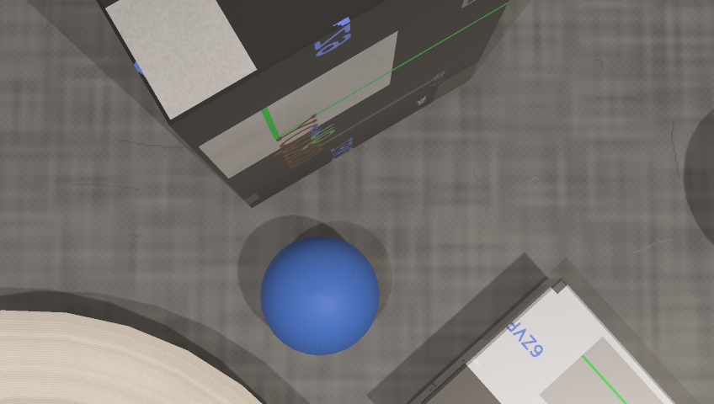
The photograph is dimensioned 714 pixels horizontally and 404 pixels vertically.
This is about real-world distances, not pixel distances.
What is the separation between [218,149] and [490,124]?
0.499 feet

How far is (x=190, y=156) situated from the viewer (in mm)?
385

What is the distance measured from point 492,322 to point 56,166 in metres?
0.164

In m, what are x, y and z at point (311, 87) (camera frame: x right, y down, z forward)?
(-0.011, -0.027, 0.253)

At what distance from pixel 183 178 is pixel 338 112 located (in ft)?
0.332

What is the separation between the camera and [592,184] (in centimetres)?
38.4

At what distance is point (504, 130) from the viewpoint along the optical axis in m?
0.386

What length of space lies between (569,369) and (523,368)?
0.015 meters

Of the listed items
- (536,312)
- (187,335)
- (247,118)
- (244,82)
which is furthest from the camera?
(187,335)

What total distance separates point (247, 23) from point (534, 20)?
0.650 feet

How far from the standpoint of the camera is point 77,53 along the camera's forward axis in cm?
38.9

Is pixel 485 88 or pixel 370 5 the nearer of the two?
pixel 370 5

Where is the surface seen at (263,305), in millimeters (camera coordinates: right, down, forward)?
(-31, 34, 353)

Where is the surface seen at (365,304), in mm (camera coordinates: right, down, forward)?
(3, 33, 348)

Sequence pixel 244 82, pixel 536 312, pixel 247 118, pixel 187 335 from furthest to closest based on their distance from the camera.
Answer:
pixel 187 335 → pixel 536 312 → pixel 247 118 → pixel 244 82

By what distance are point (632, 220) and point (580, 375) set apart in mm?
65

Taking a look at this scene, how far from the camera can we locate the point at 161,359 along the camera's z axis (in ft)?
1.164

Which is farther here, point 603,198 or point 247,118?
point 603,198

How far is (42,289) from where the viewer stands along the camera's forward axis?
380 millimetres

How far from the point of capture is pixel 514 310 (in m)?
0.376

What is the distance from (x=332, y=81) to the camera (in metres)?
0.259

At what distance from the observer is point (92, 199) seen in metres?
0.384
